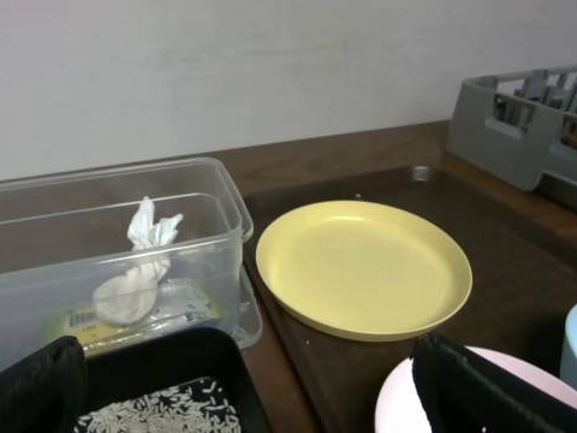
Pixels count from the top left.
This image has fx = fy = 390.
Q1. How far is the yellow plate at [366, 271] laterally from where the fingertips are? Answer in centimetres. No need to be exact.
A1. 11 cm to the right

Q2. Along the gripper's pointing direction, how far is the fingertip plane from the brown tray at [530, 268]? Answer in centimetres. No need to be exact.
A2. 23 cm

Q3. How far left or right of the fingertips is the brown tray at [530, 268]? Answer in centimetres. No need to be exact.
A3. 26 cm to the right

Q4. How far does the arm still need to advance before the fingertips are even with the yellow plate at [366, 271]? Answer in centimetres. No need to be exact.
A4. 23 cm

